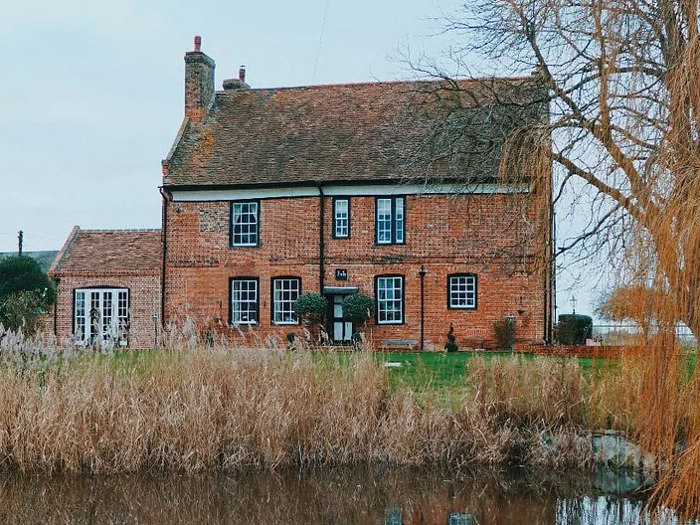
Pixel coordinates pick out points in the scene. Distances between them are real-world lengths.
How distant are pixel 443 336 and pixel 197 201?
25.3 feet

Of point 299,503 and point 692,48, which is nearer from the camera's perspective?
point 692,48

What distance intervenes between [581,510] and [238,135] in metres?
19.1

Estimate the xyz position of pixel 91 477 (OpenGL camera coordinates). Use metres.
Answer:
(-2.88, -2.41, -10.41)

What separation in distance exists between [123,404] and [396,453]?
319cm

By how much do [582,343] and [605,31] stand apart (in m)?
16.2

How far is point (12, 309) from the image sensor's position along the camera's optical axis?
20.2 meters

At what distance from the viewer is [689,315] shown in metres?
6.40

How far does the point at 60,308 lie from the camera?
29.1m

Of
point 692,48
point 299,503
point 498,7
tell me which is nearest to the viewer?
point 692,48

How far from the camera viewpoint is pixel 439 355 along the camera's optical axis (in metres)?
19.4

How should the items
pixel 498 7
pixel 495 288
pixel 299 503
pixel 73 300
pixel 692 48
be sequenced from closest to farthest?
pixel 692 48, pixel 299 503, pixel 498 7, pixel 495 288, pixel 73 300

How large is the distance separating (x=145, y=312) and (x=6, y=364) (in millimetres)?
16854

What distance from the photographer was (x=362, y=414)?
10905mm

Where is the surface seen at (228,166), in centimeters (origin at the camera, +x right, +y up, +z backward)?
(-333, 263, -2535)

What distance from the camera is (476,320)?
23369mm

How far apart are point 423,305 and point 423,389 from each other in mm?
12260

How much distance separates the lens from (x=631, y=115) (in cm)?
721

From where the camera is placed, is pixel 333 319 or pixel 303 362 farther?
pixel 333 319

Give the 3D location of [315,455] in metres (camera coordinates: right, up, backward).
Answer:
(-0.41, -2.30, -10.95)

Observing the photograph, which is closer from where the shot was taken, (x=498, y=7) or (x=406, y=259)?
(x=498, y=7)

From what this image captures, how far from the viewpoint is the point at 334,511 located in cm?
922

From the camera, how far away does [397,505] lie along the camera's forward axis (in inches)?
371
